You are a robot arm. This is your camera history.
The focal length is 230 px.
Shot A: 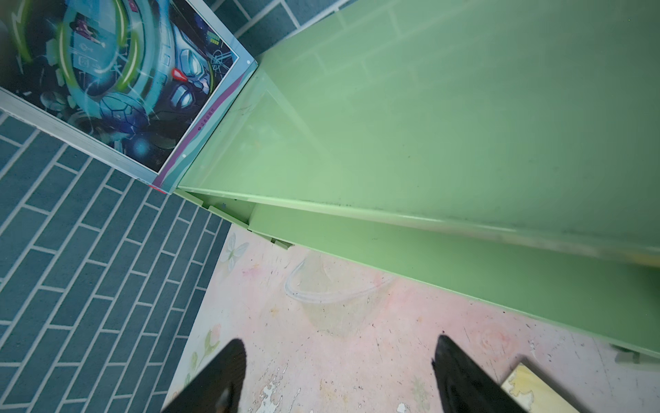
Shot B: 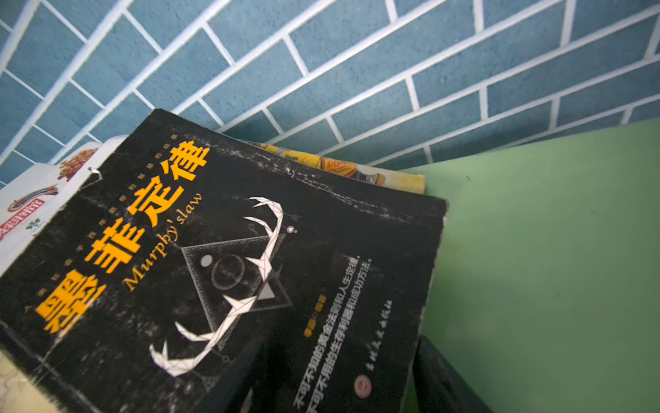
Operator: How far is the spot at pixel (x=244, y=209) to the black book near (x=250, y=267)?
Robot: About 3.5 centimeters.
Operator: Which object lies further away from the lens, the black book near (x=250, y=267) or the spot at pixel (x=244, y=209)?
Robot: The spot at pixel (x=244, y=209).
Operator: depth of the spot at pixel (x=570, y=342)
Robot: Estimated at 8.6 centimeters.
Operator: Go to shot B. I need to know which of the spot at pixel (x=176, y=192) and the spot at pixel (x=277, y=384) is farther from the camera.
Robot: The spot at pixel (x=176, y=192) is farther.
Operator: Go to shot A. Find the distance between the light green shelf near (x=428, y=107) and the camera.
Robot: Roughly 11.8 centimeters.
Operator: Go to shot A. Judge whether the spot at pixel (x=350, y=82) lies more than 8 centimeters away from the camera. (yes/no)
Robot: yes
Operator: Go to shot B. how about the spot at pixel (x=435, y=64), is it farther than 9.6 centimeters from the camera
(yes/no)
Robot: yes
